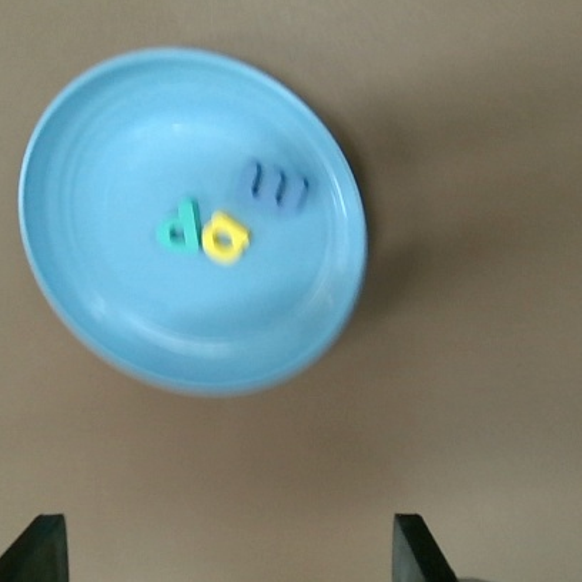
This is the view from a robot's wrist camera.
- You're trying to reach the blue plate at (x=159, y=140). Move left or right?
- Left, no doubt.
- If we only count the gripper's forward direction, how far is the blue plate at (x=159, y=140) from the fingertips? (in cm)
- The blue plate at (x=159, y=140): 15.3 cm.
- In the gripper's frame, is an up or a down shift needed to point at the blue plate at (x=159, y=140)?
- It's up in the gripper's frame.
